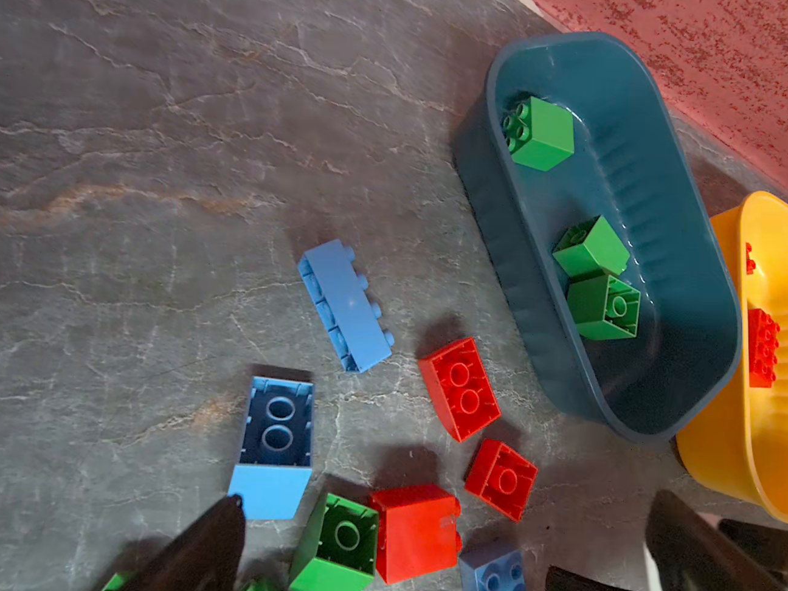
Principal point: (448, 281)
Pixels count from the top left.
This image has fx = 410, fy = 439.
What would the camera-frame (x right, y up, z backward) coordinates of the green square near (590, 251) be, in cm, if you shifted the origin to the gripper's fingertips?
Answer:
10.2, 7.2, -19.4
